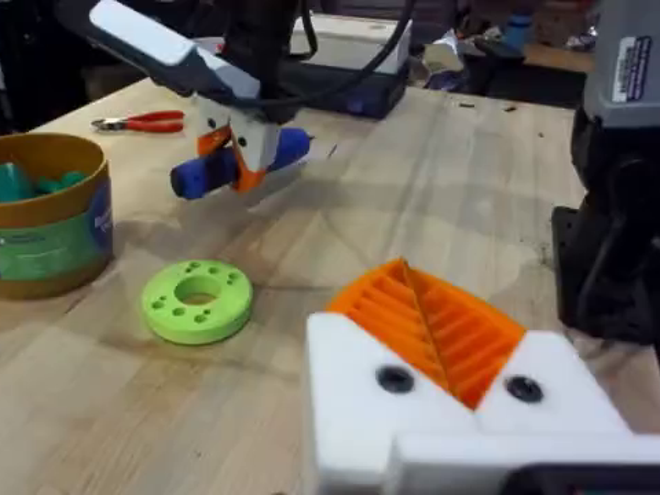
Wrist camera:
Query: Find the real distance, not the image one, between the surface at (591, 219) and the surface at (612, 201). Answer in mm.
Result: ~53 mm.
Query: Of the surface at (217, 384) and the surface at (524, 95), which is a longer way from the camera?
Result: The surface at (524, 95).
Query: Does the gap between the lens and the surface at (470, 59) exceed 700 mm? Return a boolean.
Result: True
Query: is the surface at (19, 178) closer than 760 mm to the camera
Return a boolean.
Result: True
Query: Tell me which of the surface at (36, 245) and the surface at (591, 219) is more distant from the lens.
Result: The surface at (591, 219).
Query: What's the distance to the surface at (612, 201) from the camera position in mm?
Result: ~410 mm.
